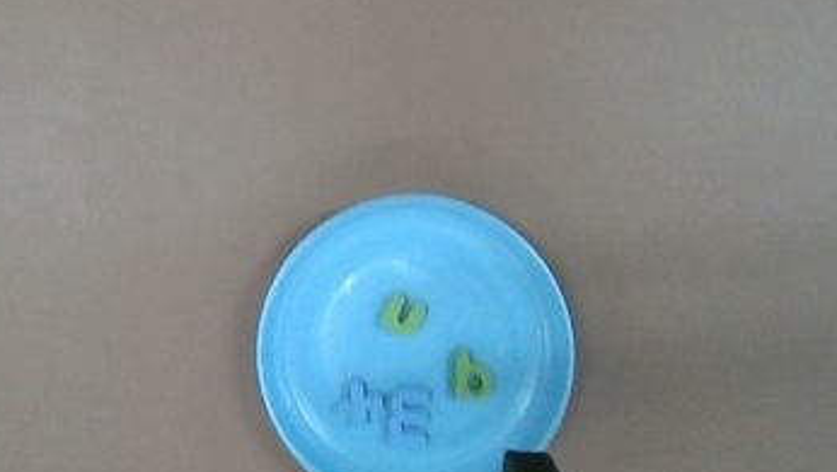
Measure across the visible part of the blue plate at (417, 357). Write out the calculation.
True size ≈ 20.0 cm
Edges: (298, 457), (531, 246)
Apparent size = √((531 − 298)² + (457 − 246)²) = 314 px
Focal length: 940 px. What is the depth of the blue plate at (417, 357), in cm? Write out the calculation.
Depth = focal length × true size ÷ apparent size = 940 × 20.0 ÷ 314 = 59.9 cm
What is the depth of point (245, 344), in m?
0.620
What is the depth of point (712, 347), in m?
0.611
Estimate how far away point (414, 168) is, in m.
0.623
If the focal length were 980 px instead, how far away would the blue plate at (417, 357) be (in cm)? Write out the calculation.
Depth = focal length × true size ÷ apparent size = 980 × 20.0 ÷ 314 = 62.4 cm
